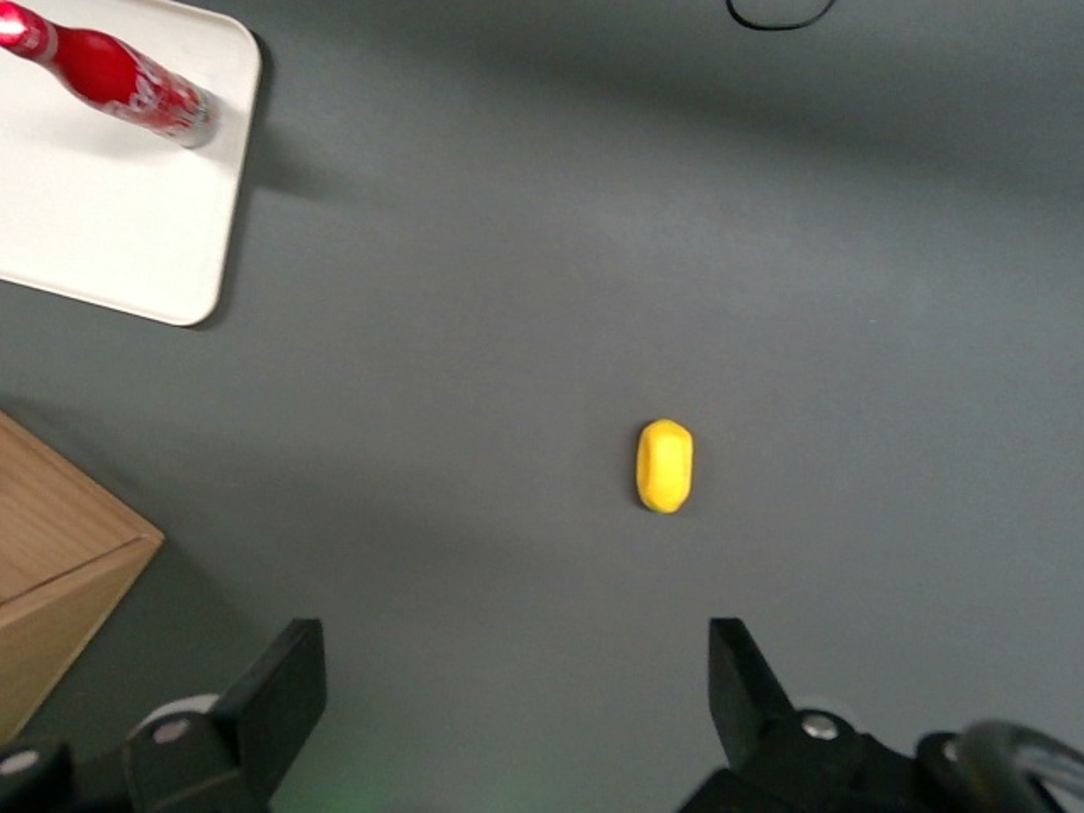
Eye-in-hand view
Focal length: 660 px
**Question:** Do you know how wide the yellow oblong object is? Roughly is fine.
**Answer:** Somewhere near 5cm.

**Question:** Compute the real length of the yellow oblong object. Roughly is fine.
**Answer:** Roughly 8cm at its longest.

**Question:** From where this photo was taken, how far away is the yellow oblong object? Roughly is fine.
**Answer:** That's 55cm.

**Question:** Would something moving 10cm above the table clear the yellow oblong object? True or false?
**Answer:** true

